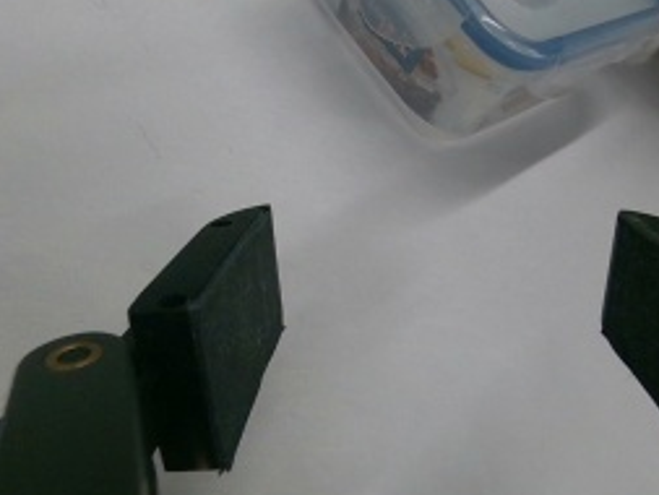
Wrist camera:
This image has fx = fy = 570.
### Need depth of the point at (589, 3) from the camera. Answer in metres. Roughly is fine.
That's 0.18 metres.

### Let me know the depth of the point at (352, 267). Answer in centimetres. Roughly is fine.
16 centimetres from the camera.

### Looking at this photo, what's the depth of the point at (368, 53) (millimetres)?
The depth is 195 millimetres.

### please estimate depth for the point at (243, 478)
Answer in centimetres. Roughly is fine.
12 centimetres, roughly.

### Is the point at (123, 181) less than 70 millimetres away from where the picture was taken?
no

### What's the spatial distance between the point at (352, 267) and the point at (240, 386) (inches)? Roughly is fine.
Straight line: 3 inches.

